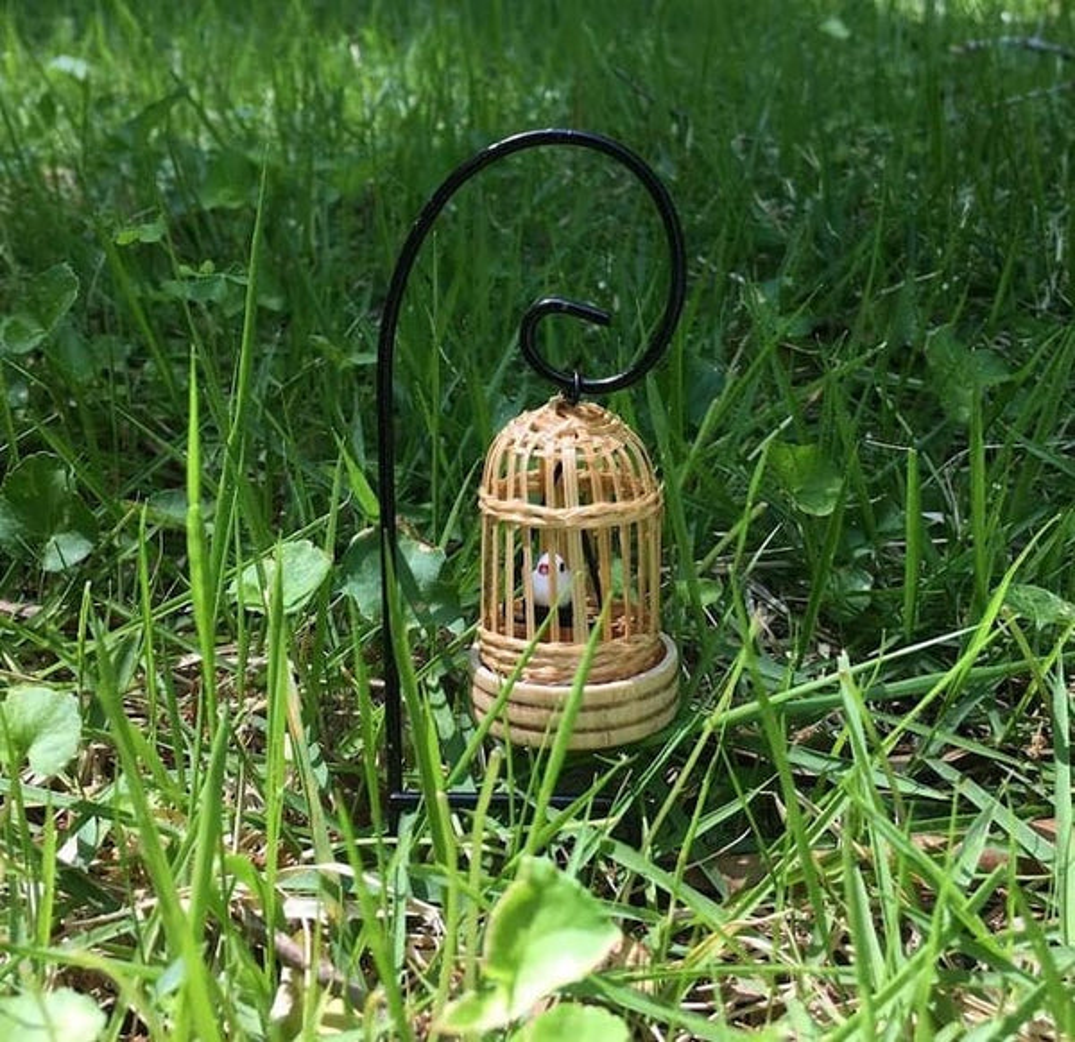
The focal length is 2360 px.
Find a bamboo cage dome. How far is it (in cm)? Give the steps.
Pixel: (572, 579)
Opposite edges: (558, 396), (579, 747)
Apparent size = sqrt((579 - 558)^2 + (747 - 396)^2) = 352 px
Real size ≈ 6.1 cm
Depth = focal length * real size / apparent size = 2360 * 6.1 / 352 = 40.9 cm
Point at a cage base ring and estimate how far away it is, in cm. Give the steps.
Pixel: (595, 709)
Opposite edges: (475, 711), (676, 700)
Apparent size = sqrt((676 - 475)^2 + (711 - 700)^2) = 201 px
Real size ≈ 3.5 cm
Depth = focal length * real size / apparent size = 2360 * 3.5 / 201 = 41.1 cm
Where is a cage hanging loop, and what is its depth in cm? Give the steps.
Pixel: (527, 348)
Opposite edges: (393, 794), (602, 138)
Apparent size = sqrt((602 - 393)^2 + (794 - 138)^2) = 688 px
Real size ≈ 11.7 cm
Depth = focal length * real size / apparent size = 2360 * 11.7 / 688 = 40.1 cm
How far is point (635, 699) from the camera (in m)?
0.406
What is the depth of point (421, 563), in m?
0.440
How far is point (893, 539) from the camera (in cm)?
47.7
